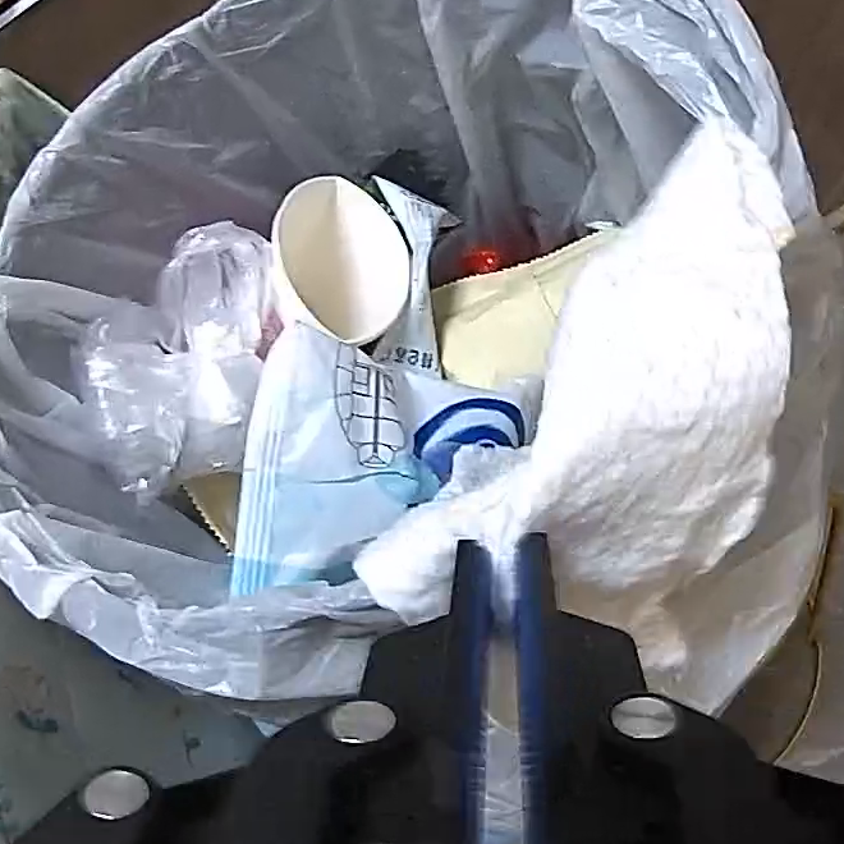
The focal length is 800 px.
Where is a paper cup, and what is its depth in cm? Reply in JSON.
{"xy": [340, 252], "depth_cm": 29.2}
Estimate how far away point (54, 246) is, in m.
0.242
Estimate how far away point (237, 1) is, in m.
0.261
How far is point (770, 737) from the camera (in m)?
0.708
